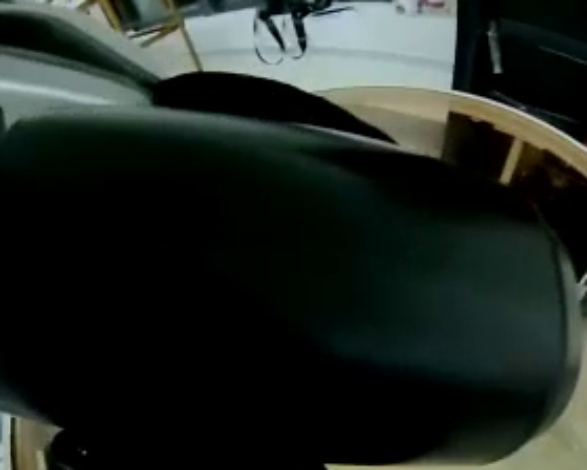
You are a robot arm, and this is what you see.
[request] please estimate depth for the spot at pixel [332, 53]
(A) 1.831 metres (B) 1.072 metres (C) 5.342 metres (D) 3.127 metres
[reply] B
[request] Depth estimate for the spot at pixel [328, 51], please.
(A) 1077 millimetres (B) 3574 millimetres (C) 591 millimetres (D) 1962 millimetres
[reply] A
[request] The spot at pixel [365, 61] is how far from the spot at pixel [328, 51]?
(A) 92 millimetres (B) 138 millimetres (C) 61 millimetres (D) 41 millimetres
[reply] B
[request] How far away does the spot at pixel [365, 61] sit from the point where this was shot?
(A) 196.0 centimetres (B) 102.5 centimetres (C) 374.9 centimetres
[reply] B
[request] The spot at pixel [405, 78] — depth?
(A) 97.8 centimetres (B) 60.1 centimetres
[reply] A
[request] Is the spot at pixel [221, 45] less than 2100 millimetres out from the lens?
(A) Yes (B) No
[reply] A
